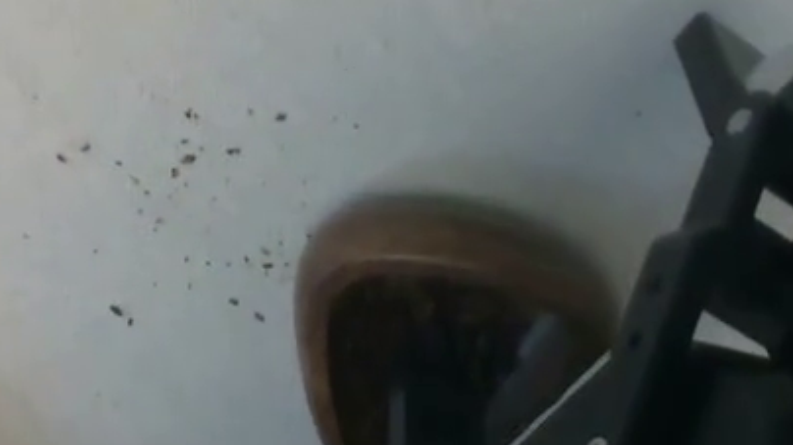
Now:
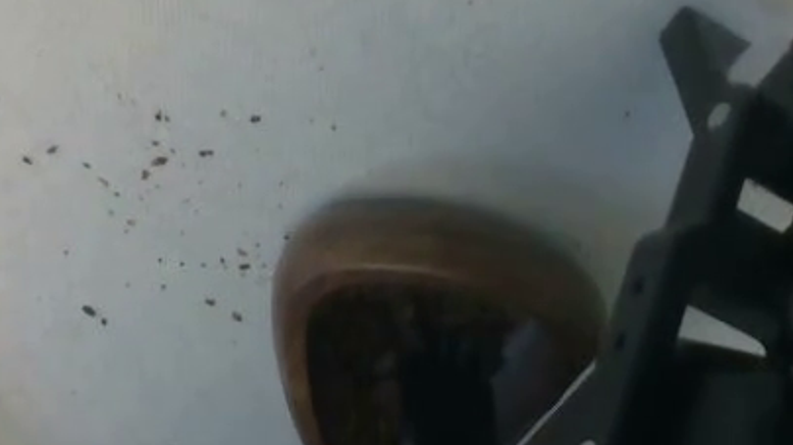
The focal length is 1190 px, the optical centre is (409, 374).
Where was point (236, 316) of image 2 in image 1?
[259, 316]
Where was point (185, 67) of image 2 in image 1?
[215, 66]
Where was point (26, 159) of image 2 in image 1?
[60, 157]
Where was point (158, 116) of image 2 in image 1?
[187, 114]
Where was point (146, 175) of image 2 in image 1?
[175, 173]
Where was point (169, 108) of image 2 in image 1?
[199, 106]
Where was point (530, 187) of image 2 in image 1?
[545, 186]
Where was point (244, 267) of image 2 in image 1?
[267, 266]
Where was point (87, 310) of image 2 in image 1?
[114, 310]
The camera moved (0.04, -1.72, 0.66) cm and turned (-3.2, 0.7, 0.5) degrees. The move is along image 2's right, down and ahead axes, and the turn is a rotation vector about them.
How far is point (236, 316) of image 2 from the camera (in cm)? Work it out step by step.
In image 1: (259, 316)
Lens distortion: small
Without the rotation = (259, 316) rotated by (3.2, -0.7, -0.5) degrees = (243, 250)
Shift in y = 250 - 316 = -66 px
Pixels from centre = 250 - 374 = -124 px
Depth = (focal length * move down - pixels from centre * move ahead) / shift = (1190 * (-1.72) - (-124) * 0.66) / (-66) = (-2046.8 - (-81.84)) / (-66) = -1964.96 / (-66) = 29.8 cm
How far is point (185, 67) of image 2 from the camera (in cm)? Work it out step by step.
In image 1: (215, 66)
Lens distortion: small
Without the rotation = (215, 66) rotated by (3.2, -0.7, -0.5) degrees = (194, -5)
Shift in y = -5 - 67 = -72 px
Pixels from centre = -5 - 374 = -379 px
Depth = (focal length * move down - pixels from centre * move ahead) / shift = (1190 * (-1.72) - (-379) * 0.66) / (-72) = (-2046.8 - (-250.14)) / (-72) = -1796.66 / (-72) = 25.0 cm
